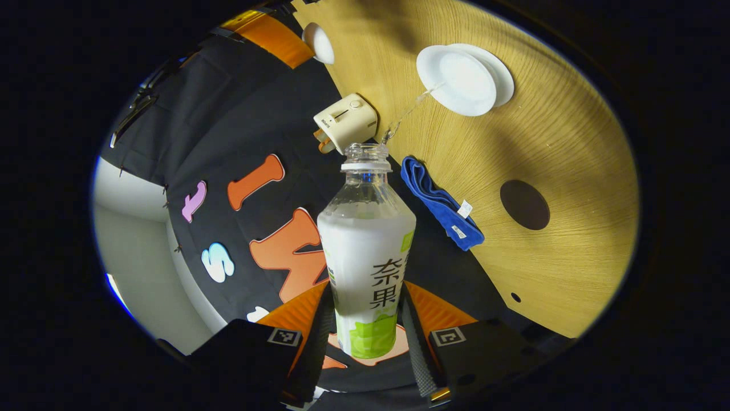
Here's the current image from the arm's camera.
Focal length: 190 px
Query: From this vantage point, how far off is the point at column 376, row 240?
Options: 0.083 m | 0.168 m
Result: 0.083 m
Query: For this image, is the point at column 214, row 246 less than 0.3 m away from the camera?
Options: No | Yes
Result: No
